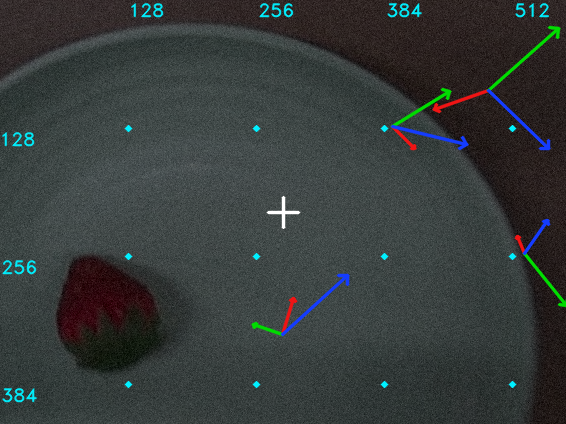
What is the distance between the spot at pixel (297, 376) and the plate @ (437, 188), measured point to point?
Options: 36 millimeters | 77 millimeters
77 millimeters

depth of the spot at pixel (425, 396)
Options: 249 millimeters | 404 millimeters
249 millimeters

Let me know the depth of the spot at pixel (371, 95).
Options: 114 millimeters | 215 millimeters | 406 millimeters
215 millimeters

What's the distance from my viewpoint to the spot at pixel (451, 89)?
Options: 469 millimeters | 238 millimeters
238 millimeters

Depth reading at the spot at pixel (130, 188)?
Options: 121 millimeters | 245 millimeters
245 millimeters

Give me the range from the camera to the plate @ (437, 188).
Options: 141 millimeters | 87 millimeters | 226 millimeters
226 millimeters

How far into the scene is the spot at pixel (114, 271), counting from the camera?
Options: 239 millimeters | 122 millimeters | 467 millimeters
239 millimeters

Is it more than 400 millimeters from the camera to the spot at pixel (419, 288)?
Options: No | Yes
No

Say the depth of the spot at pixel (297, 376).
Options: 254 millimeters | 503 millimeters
254 millimeters

